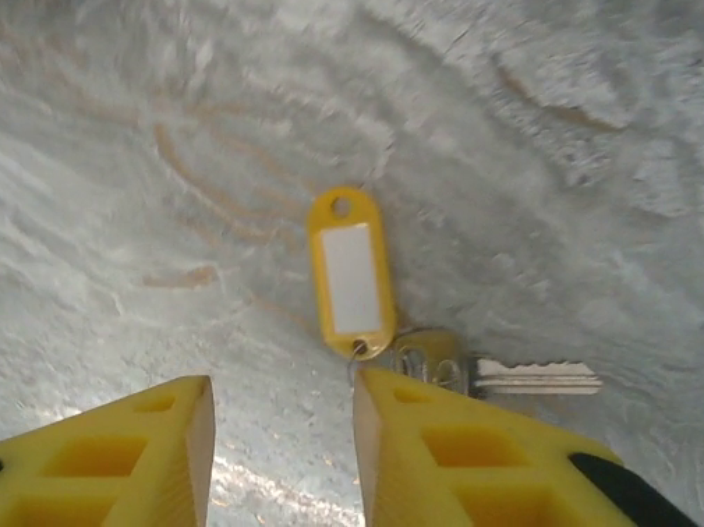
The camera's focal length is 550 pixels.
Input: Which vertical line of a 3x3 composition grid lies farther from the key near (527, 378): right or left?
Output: left
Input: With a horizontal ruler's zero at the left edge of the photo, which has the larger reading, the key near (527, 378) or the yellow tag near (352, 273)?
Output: the key
